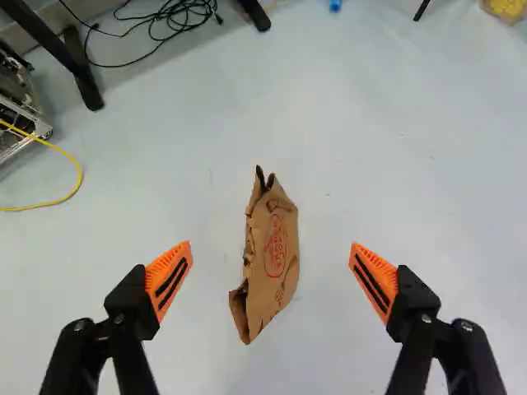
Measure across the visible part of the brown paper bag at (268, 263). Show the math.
Real size ≈ 34.5 cm
Endpoints: (253, 339), (283, 189)
Size in pixels = √((283 − 253)² + (339 − 189)²) = 153 px
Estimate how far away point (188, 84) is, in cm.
91.5
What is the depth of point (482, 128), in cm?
84.9
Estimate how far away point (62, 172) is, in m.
0.823
